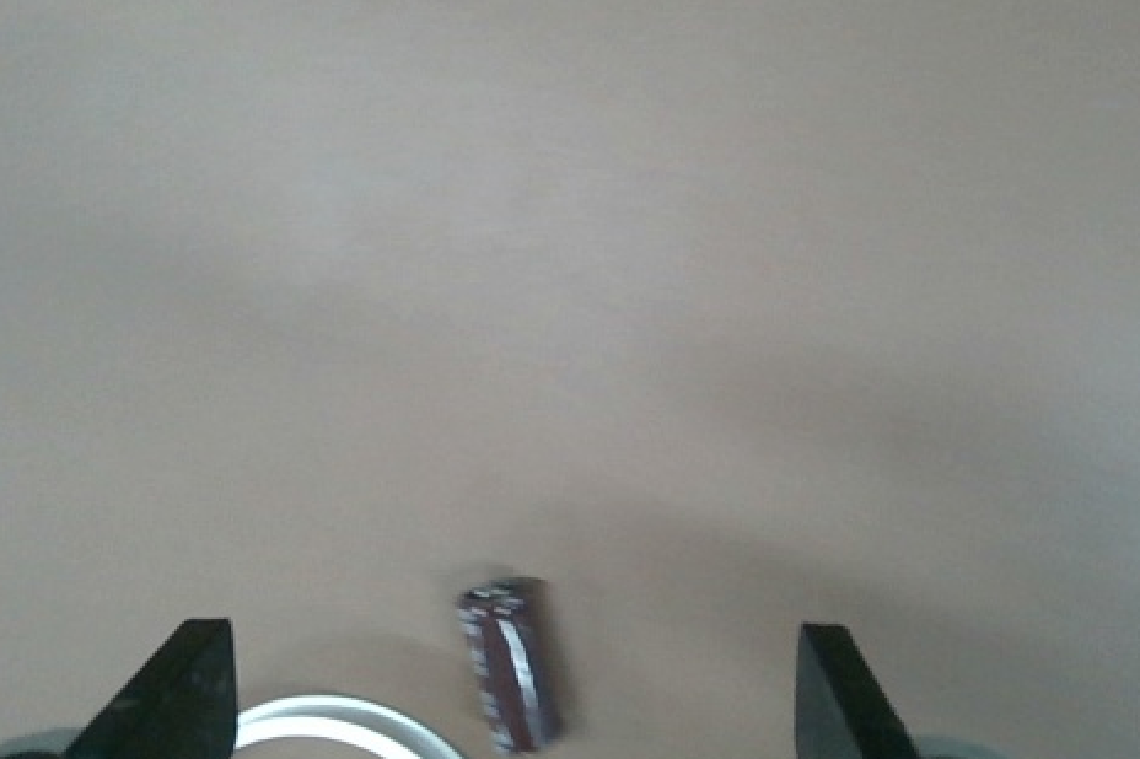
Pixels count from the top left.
- Compute the depth of the dark brown capacitor in camera coordinates. [inches]
- About 14.4 inches
- Actual length of the dark brown capacitor, please. [inches]
- About 2.6 inches
- Would you mind estimating how wide the dark brown capacitor is, in inches?
- About 1.1 inches
